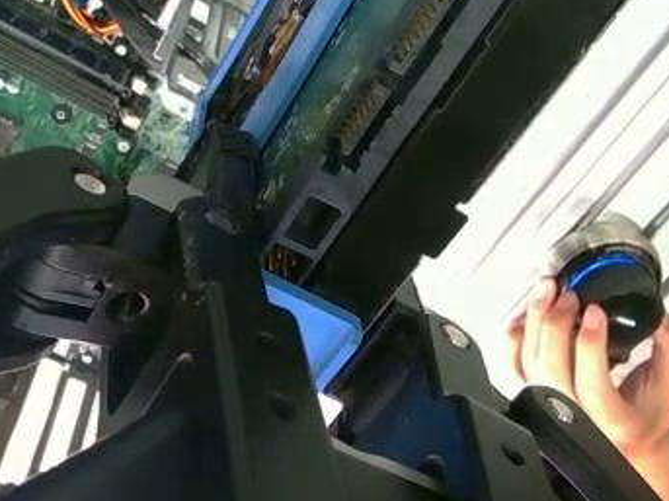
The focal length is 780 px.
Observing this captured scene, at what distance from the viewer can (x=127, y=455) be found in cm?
7.5

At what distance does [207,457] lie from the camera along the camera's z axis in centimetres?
7.5

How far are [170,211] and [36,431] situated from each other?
38.5 centimetres

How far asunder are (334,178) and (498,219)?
392mm

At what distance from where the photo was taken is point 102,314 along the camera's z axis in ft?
0.36

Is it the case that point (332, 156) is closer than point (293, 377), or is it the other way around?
point (293, 377)

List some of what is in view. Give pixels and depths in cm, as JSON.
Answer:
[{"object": "disk", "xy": [432, 10], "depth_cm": 11.0}]

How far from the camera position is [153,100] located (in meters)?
0.41

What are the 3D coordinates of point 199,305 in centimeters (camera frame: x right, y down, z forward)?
(-1.6, 0.7, 9.3)

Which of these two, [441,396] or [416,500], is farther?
[441,396]

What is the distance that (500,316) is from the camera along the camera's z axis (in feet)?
1.77

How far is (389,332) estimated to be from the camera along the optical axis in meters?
0.13

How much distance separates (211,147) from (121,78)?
0.28 metres

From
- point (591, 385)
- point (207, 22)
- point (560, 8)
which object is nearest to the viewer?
point (560, 8)

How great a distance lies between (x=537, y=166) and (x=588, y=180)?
0.03 meters

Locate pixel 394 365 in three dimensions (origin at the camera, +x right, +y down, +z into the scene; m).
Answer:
(0.010, 0.019, 0.128)

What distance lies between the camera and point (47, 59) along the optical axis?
395mm

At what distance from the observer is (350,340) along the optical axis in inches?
4.89
